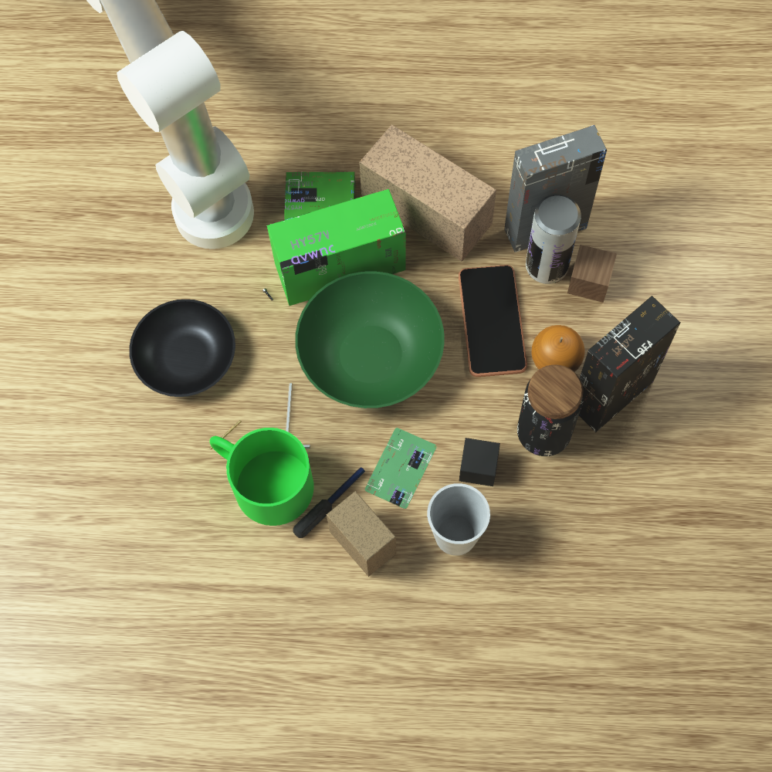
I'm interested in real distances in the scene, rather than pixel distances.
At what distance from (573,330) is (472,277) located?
15.0cm

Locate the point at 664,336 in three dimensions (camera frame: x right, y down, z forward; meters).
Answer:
(0.296, -0.053, 1.407)

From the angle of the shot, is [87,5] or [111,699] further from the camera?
[87,5]

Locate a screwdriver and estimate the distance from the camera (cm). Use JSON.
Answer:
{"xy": [323, 508], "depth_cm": 150.5}

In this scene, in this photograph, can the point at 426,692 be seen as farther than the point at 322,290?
No

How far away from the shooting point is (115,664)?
1460 mm

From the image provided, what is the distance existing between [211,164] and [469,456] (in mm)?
448

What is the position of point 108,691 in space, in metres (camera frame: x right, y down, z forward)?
(-0.304, 0.335, 1.449)

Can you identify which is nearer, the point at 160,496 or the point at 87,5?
the point at 160,496

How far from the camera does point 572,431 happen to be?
1493mm

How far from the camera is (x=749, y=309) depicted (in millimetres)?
1606

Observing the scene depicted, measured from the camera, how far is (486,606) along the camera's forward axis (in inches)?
58.16

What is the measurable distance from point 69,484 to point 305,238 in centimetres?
39.7

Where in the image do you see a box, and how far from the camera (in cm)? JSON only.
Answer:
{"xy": [553, 175], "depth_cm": 149.0}

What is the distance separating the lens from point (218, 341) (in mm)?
1592

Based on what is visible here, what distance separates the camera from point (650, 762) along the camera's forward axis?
4.634 ft

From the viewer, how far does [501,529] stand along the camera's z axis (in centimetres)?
150.9

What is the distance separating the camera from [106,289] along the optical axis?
1630 millimetres

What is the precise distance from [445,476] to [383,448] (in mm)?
80
